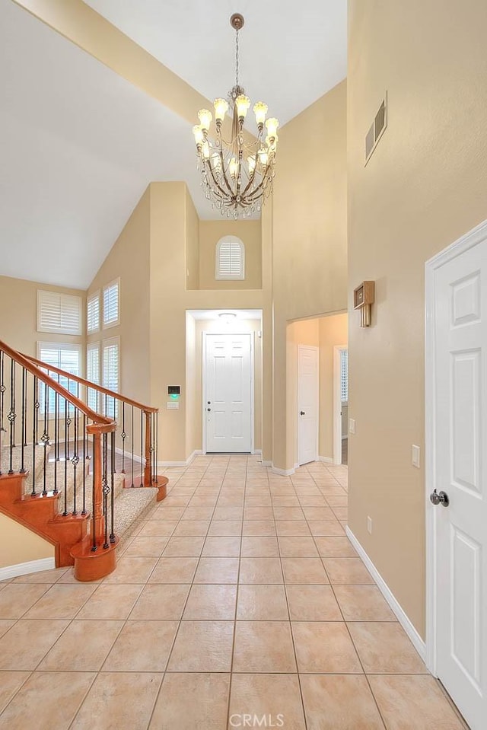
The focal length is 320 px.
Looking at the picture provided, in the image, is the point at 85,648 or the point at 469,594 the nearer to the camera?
the point at 469,594

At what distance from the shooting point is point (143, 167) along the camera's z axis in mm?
5199

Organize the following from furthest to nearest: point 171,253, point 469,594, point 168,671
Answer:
1. point 171,253
2. point 168,671
3. point 469,594

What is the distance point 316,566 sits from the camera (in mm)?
2580

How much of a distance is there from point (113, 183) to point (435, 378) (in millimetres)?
5725

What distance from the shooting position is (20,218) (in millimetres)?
5219

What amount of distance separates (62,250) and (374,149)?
229 inches

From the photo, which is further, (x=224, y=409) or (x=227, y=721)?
(x=224, y=409)

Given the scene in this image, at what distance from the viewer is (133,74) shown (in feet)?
12.7

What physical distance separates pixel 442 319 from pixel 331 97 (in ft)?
14.3

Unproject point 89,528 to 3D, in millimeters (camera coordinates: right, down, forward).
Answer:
(-1297, 1377, 2688)

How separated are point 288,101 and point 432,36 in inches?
144

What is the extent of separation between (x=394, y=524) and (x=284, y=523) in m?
1.49

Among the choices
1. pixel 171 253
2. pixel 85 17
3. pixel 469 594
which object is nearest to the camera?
pixel 469 594

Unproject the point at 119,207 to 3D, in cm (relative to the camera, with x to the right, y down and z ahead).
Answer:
(-224, -286, 579)

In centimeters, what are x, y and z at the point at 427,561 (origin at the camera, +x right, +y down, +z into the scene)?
(98, 105, 171)

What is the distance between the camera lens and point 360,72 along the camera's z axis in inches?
108

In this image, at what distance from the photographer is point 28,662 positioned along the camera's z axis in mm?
1721

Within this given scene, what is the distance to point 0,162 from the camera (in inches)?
171

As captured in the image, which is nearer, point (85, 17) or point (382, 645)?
point (382, 645)

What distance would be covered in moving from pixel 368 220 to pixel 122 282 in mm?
4953

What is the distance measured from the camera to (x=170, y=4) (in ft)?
11.1

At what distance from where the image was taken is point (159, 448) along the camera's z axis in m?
5.48
